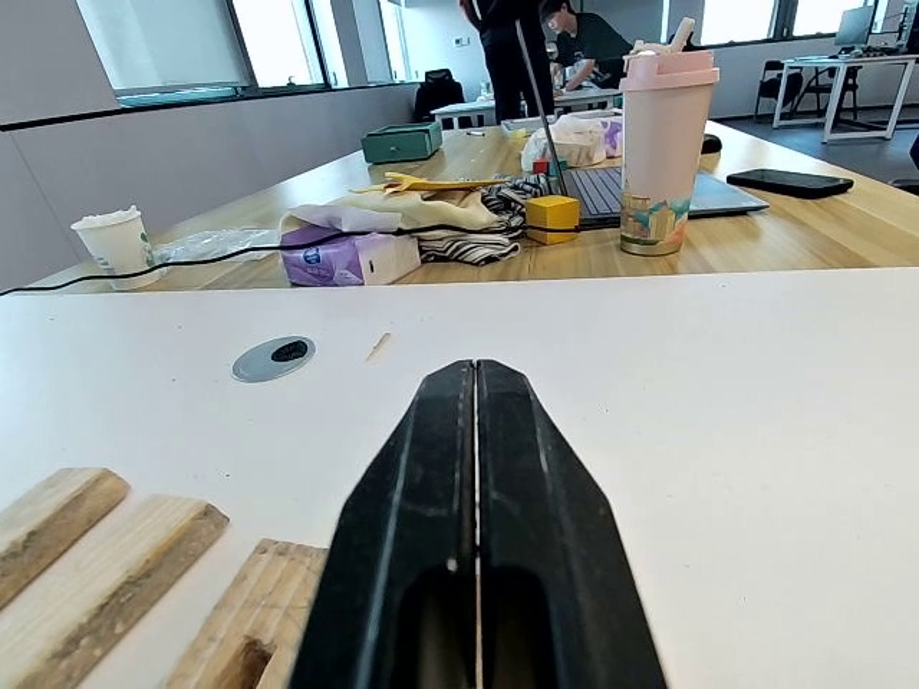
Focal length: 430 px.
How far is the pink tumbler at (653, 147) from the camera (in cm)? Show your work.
True size ≈ 6.9 cm
Edges: (624, 141), (700, 157)
Size in the image = sqrt((700 - 624)^2 + (157 - 141)^2) = 78 px
Distance = focal length * true size / size in the image = 430 * 6.9 / 78 = 38.0 cm
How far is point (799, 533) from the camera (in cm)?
17.1
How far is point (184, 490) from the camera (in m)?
0.227
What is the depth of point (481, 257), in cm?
48.6
